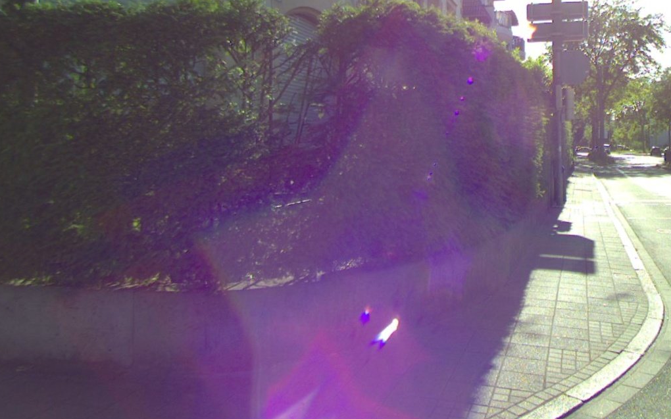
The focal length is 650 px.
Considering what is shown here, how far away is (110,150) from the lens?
4.44m

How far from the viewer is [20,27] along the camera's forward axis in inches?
185

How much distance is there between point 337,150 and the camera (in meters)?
4.62

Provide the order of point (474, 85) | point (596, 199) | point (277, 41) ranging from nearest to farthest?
point (277, 41) → point (474, 85) → point (596, 199)

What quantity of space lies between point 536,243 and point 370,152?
5673 millimetres

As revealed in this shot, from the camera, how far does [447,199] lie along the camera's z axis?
5.36 metres

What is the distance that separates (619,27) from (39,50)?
6551 centimetres

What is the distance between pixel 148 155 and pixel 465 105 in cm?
257

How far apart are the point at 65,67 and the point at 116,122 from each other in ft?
1.70

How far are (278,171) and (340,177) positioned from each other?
1.52 feet

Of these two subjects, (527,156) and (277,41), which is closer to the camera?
(277,41)

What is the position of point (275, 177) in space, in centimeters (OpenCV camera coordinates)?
(-38, -21, 440)

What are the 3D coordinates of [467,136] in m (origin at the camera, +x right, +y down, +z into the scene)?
(1.16, -0.61, 5.57)

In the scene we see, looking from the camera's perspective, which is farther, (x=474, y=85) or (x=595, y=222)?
(x=595, y=222)

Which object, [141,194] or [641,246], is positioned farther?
[641,246]

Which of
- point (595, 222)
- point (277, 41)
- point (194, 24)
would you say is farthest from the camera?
point (595, 222)

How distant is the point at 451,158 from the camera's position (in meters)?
5.28

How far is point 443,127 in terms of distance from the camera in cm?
516

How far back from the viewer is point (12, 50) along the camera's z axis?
4.92m

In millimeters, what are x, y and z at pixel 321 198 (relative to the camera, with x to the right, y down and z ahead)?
(-85, -79, 4759)

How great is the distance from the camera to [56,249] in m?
4.66

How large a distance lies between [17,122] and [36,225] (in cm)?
67

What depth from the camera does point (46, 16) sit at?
467 cm
